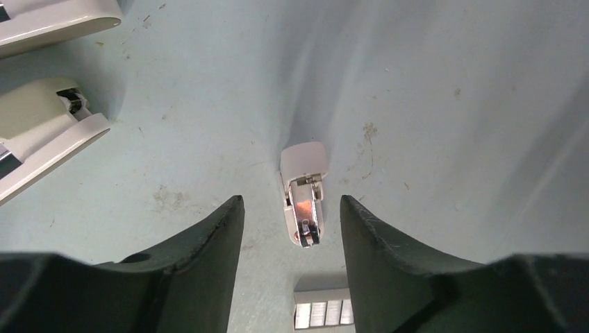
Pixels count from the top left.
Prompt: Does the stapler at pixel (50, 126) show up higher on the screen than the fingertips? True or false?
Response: True.

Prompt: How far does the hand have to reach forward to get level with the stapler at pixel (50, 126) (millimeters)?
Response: 33 millimeters forward.

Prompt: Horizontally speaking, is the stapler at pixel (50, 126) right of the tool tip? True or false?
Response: False

